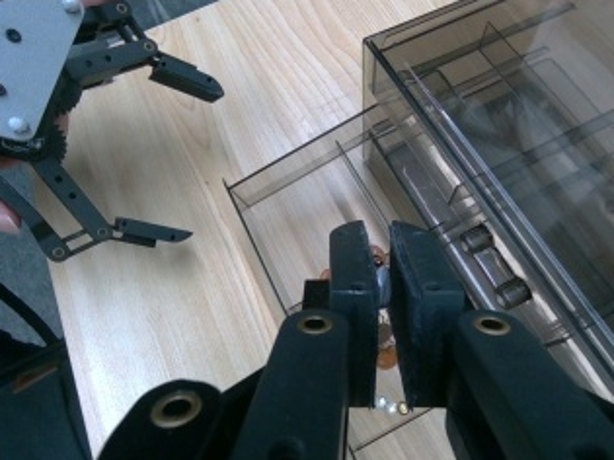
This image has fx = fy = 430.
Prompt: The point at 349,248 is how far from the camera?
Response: Estimated at 91 mm.

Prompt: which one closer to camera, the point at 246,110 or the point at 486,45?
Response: The point at 486,45 is closer.

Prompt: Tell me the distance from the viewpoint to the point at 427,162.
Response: 190 mm or so.

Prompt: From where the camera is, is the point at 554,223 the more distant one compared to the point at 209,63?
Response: no

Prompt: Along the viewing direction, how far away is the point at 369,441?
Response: Roughly 224 mm from the viewpoint.

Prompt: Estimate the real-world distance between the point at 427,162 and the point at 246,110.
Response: They're about 174 mm apart.

